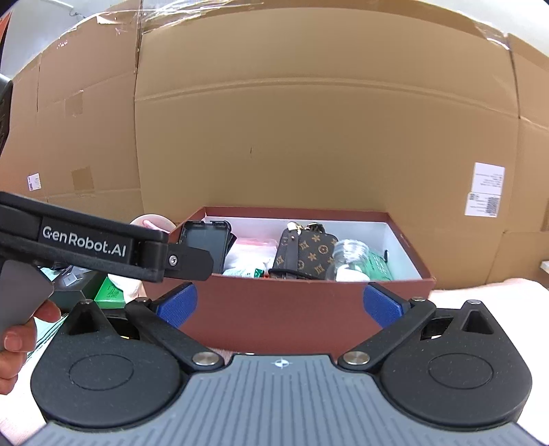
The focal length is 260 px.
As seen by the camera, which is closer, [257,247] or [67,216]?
[67,216]

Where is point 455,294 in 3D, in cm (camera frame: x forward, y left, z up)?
(33.8, -28.3, -11.4)

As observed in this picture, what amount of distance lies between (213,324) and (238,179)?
217mm

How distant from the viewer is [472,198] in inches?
13.17

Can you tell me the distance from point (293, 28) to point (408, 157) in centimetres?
25.1

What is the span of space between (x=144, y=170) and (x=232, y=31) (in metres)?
0.271

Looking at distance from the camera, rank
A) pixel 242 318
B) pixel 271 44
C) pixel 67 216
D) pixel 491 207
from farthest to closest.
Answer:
pixel 491 207 → pixel 271 44 → pixel 242 318 → pixel 67 216

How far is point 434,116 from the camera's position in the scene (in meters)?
0.302

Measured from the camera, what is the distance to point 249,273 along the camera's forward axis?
0.842ft

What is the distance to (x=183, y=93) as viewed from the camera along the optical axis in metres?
0.338

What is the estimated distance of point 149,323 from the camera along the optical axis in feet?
0.232

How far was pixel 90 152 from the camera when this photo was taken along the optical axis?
1.272 ft

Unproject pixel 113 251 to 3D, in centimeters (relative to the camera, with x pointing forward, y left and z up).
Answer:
(7.5, 5.9, -0.9)

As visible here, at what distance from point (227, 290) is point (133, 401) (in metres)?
0.181

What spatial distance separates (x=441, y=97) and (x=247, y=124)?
0.294 m

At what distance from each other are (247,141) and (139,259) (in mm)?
301

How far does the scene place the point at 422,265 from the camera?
218mm

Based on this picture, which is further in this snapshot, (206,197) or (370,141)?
(206,197)

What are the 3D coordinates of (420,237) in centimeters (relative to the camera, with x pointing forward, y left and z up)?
(37.1, -22.4, -2.1)

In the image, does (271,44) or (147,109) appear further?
(147,109)

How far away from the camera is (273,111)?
33.3 centimetres

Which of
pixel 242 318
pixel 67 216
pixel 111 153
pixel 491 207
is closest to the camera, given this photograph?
pixel 67 216

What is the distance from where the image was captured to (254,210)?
384 mm
